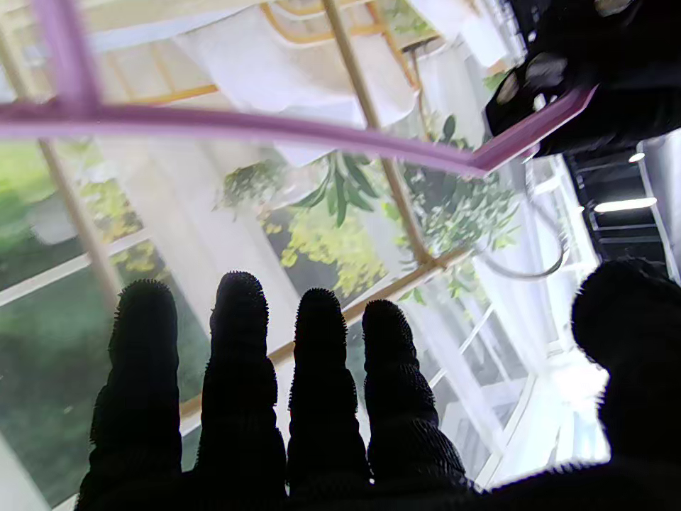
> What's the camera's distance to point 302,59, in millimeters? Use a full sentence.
Point 302,59 is at a depth of 588 millimeters.
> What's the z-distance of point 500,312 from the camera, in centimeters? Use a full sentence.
Measured from the camera, point 500,312 is 78.5 centimeters away.
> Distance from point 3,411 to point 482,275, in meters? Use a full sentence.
The actual distance between point 482,275 and point 3,411 is close to 0.744 meters.
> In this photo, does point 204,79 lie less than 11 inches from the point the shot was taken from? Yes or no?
No.
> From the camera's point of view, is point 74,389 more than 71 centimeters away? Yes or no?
No.
